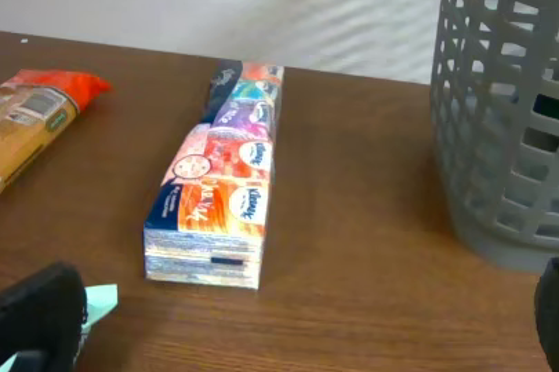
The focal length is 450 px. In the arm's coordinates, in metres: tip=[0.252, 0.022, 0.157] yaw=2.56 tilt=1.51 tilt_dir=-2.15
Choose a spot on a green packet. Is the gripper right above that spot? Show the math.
Green packet: at (104, 292)
Where the gripper would land: below the image
Gap right in the image ≈ -0.103 m
Gap up in the image ≈ 0.097 m
Image right, in the arm's axes = (cos(yaw), sin(yaw)) = (cos(2.56), sin(2.56)) = (-0.836, 0.549)
Image up, in the arm's axes = (-sin(yaw), cos(yaw)) = (-0.549, -0.836)
Move = gap right × image right + gap up × image up = -0.103 × (-0.836, 0.549) + 0.097 × (-0.549, -0.836) = (0.033, -0.138) m
Goal = tip + move = (0.252, 0.022) + (0.033, -0.138) = (0.285, -0.116) m
Length of the move = √(0.033² + (-0.138)²) = 0.142 m
Lined up (within 0.02 m)? 0.142 ≥ 0.02, so no
